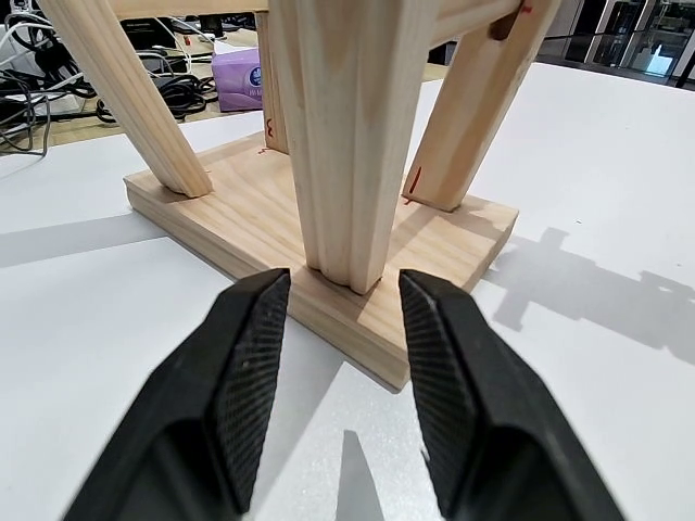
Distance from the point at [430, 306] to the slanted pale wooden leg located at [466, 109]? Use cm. approx 15.8 cm
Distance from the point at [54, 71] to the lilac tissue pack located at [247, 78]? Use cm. approx 27.0 cm
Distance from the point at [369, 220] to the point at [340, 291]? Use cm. approx 4.4 cm
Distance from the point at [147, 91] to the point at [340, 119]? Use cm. approx 13.8 cm
